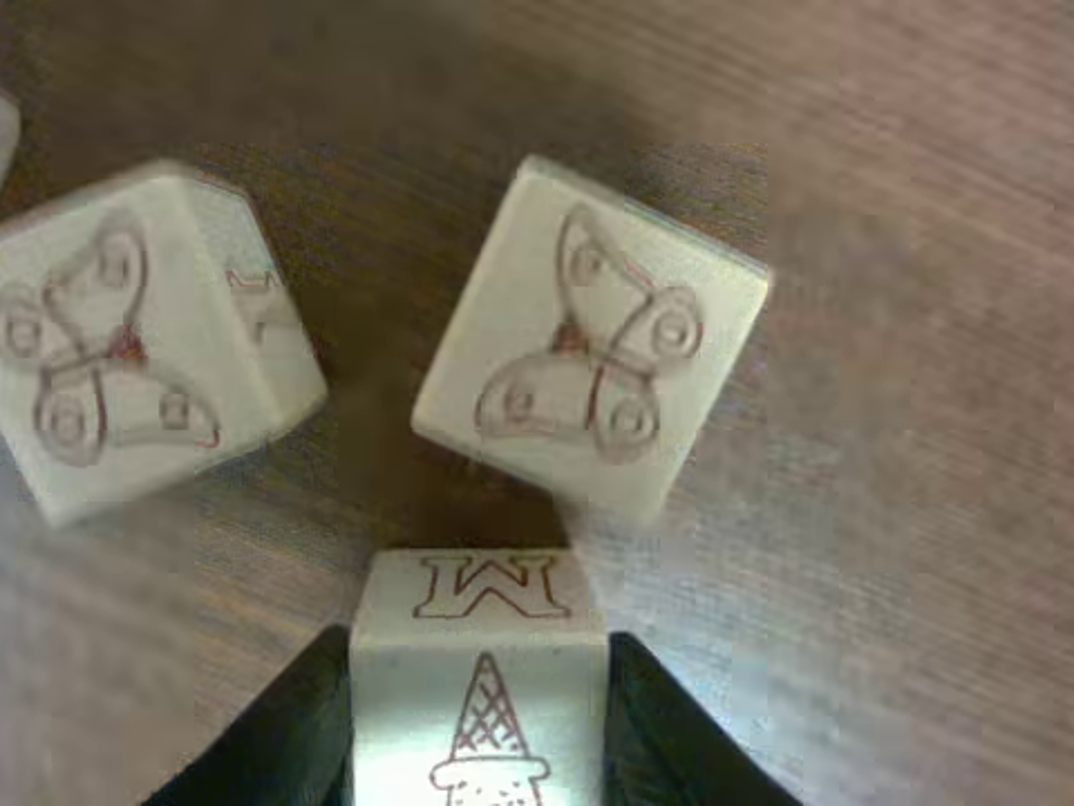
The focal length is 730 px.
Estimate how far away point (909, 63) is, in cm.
10.6
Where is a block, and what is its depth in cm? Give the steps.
Position in the image: (119, 314)
Edges: (69, 199), (189, 474)
Apparent span = sqrt((189 - 69)**2 + (474 - 199)**2) = 300 px
Physical span ~ 3.2 cm
Depth = focal length * physical span / apparent span = 730 * 3.2 / 300 = 7.8 cm
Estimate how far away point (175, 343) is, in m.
0.078
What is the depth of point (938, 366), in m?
0.113
